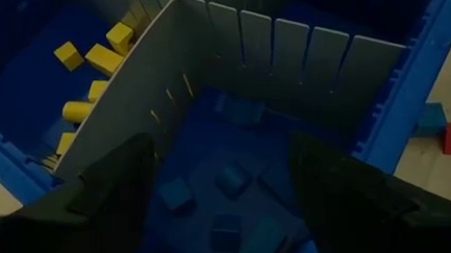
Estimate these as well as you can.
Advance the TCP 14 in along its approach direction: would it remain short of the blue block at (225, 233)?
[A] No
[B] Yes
[A]
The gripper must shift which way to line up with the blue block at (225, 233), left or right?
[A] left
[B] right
[B]
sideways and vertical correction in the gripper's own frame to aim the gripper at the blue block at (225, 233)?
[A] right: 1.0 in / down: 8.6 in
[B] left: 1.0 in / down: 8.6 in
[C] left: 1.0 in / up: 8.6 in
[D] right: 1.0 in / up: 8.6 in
[A]
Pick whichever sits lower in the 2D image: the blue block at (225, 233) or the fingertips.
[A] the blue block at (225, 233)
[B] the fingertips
[A]
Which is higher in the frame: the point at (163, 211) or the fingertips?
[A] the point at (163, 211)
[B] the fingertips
[B]
